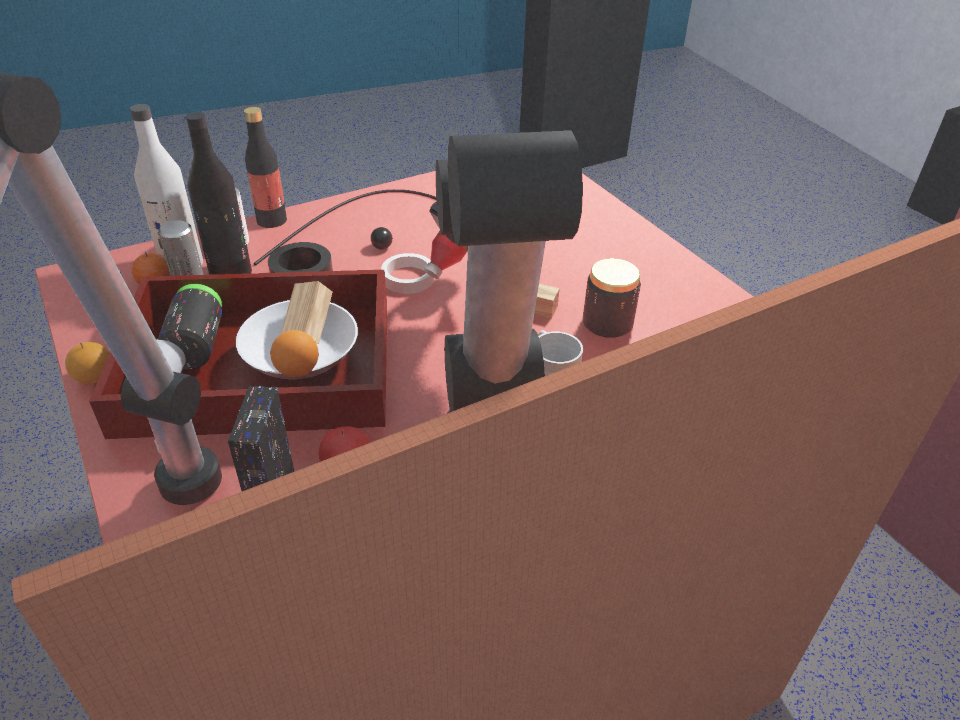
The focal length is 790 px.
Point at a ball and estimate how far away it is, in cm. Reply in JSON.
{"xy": [381, 238], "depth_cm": 148.9}
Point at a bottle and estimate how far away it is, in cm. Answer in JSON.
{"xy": [159, 180], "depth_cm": 132.3}
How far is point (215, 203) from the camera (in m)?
1.32
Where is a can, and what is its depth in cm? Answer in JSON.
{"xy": [180, 248], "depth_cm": 131.3}
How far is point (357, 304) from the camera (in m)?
1.36
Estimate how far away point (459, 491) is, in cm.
67.6
